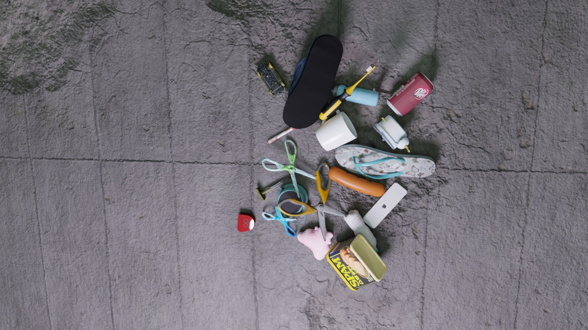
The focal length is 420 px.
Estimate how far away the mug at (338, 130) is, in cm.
114.7
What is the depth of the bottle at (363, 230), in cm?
119.3
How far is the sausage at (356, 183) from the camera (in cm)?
116.7
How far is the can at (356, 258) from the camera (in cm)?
117.5
